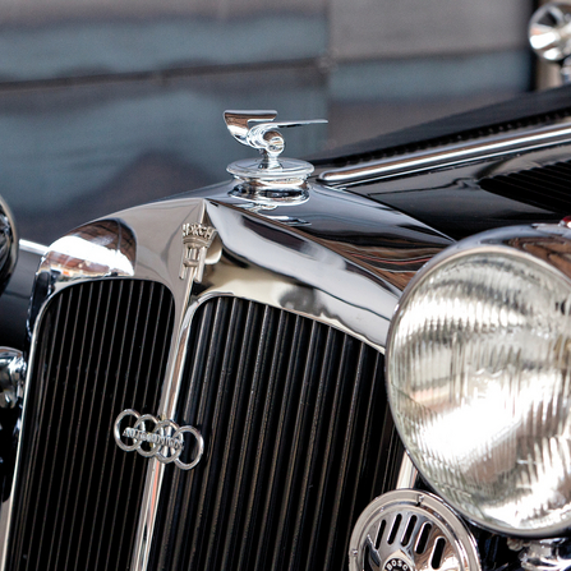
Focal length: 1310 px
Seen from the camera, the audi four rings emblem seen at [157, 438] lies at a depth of 1.4 m.
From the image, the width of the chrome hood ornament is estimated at 0.1 m.
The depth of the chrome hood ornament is 1.4 m.
